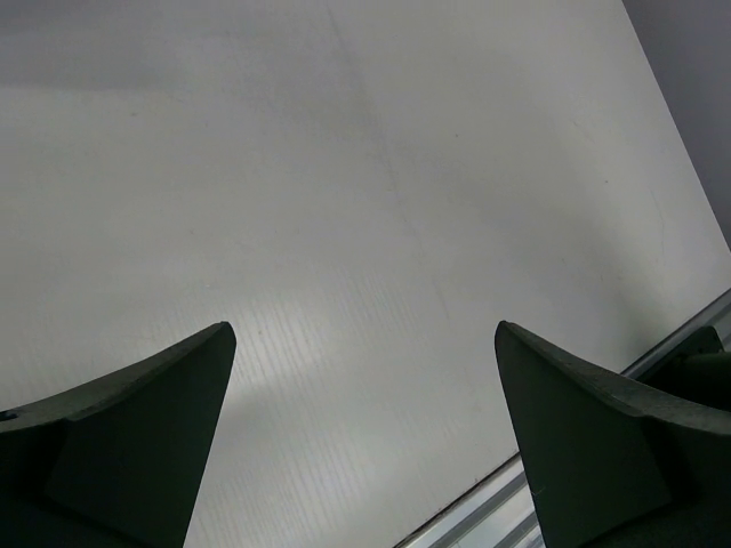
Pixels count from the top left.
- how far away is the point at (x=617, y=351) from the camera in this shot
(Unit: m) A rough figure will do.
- ~0.42 m
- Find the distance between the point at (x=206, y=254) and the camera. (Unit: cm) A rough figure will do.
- ~26 cm
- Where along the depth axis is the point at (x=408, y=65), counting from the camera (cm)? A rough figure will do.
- ~37 cm
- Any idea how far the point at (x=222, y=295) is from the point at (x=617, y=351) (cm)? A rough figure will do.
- ~37 cm
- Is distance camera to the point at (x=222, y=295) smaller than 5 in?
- Nope
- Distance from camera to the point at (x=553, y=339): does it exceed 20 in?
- Nope
